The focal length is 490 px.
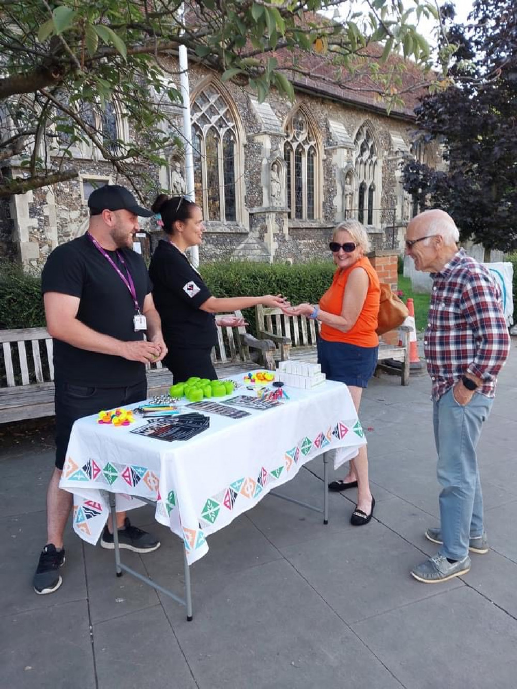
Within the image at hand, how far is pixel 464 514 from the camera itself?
2.60 meters

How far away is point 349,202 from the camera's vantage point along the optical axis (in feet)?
64.4

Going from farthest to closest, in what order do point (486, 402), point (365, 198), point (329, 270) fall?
point (365, 198) > point (329, 270) > point (486, 402)

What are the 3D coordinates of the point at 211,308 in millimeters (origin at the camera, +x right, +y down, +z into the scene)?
(-293, -224, 3043)

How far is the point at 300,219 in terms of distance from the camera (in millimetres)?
18156

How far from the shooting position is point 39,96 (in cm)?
506

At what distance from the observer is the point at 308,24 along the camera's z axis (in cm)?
296

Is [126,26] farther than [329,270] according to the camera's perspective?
No

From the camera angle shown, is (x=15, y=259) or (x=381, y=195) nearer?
(x=15, y=259)

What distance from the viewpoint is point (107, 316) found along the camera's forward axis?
2.61 m

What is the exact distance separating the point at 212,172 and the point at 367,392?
455 inches

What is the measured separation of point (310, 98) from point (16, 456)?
1684 centimetres

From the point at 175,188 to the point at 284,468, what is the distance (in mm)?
11542

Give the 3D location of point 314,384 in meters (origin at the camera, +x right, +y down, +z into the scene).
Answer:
(0.35, 0.25, 3.06)

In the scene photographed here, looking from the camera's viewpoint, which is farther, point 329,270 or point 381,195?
point 381,195

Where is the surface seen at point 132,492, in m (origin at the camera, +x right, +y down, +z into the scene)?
(-0.59, 0.70, 2.31)

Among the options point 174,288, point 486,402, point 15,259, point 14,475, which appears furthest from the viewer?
point 15,259

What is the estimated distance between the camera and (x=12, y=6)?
11.9ft

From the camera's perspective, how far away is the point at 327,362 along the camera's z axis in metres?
3.39

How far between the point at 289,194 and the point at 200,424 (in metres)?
16.9

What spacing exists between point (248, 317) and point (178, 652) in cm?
468

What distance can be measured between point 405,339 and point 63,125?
4.69 metres

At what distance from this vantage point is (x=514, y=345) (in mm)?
9523
